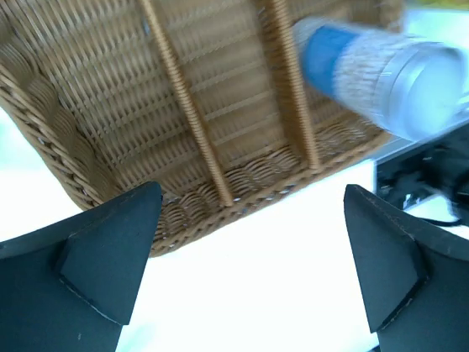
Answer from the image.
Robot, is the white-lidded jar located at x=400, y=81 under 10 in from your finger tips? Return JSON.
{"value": true}

